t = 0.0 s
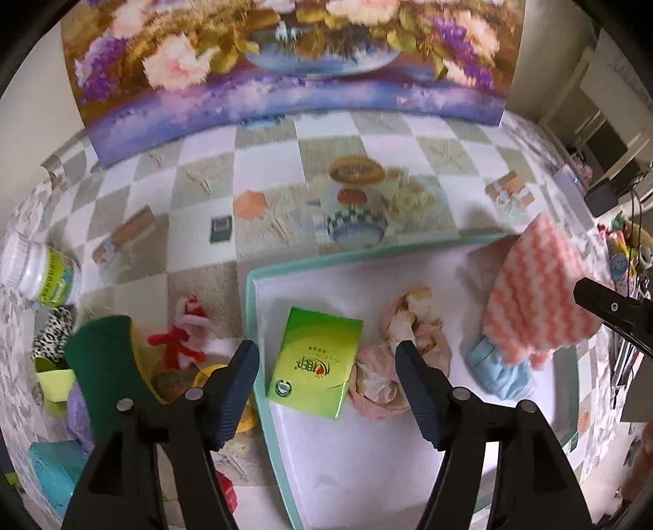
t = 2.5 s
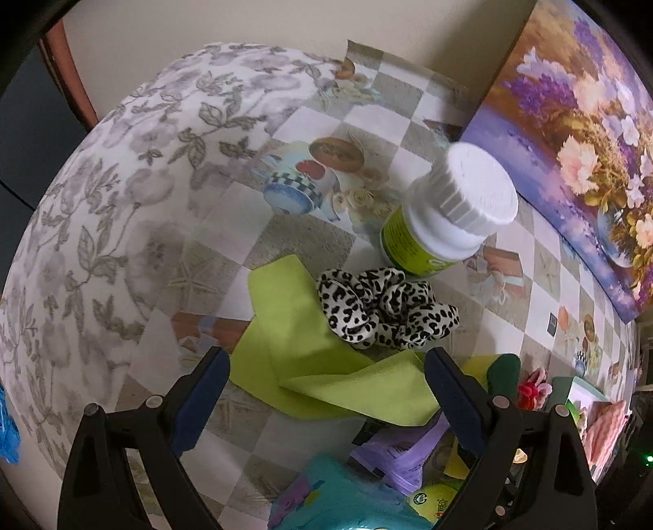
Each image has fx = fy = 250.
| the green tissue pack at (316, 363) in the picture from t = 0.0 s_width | 4.6 cm |
